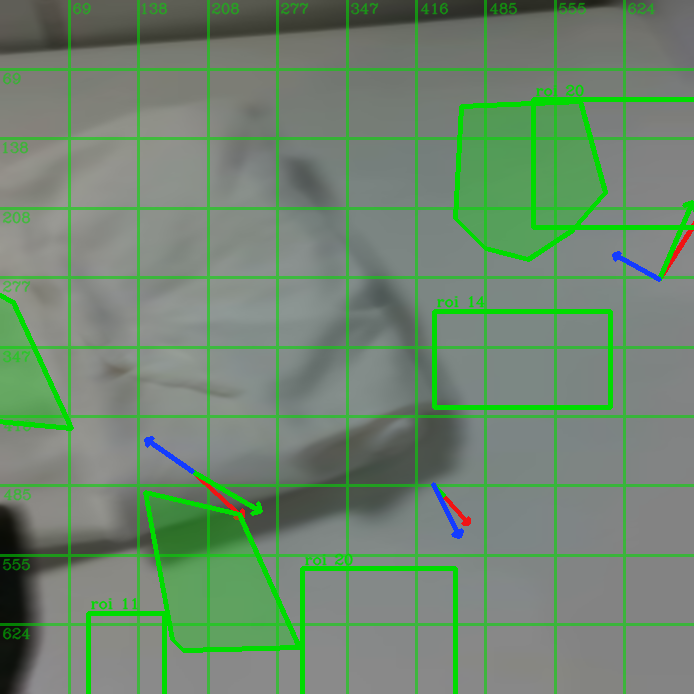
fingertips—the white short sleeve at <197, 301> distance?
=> 38.0 centimetres
